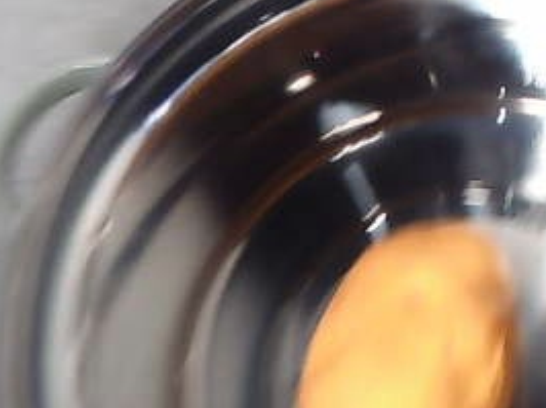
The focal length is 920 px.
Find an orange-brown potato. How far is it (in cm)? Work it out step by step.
Location: (407, 382)
Edge pixels: (307, 354), (510, 405)
Size in pixels = sqrt((510 - 307)**2 + (405 - 354)**2) = 209 px
True size ~ 6.0 cm
Depth = focal length * true size / size in pixels = 920 * 6.0 / 209 = 26.4 cm
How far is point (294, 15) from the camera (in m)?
0.293
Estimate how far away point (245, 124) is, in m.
0.317
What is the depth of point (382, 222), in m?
0.354
